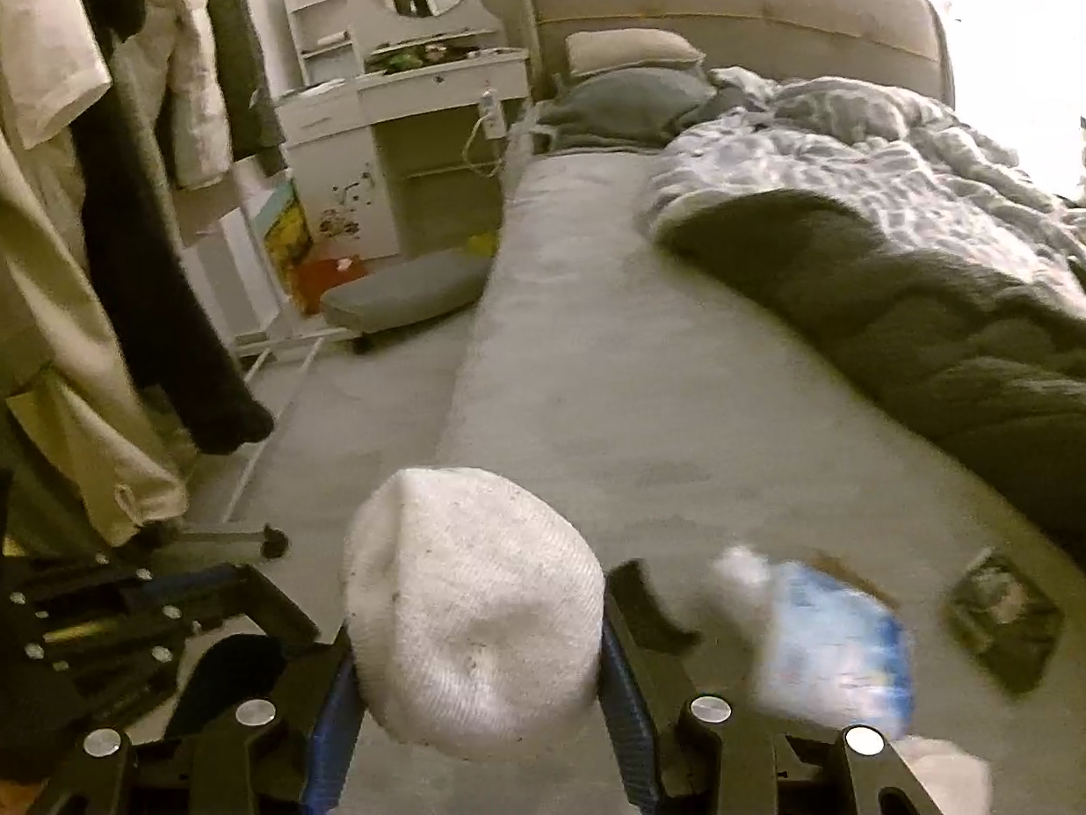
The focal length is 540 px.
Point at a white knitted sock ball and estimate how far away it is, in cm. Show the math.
Location: (475, 603)
Edge pixels: (344, 608), (603, 620)
Apparent size = √((603 - 344)² + (620 - 608)²) = 259 px
True size ≈ 5.2 cm
Depth = focal length × true size / apparent size = 540 × 5.2 / 259 = 10.8 cm
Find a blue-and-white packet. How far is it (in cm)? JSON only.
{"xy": [835, 647], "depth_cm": 15.0}
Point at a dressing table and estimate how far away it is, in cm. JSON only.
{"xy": [412, 94], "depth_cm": 125.8}
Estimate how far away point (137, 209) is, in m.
0.455
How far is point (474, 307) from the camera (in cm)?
140.8
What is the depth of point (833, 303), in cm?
32.0
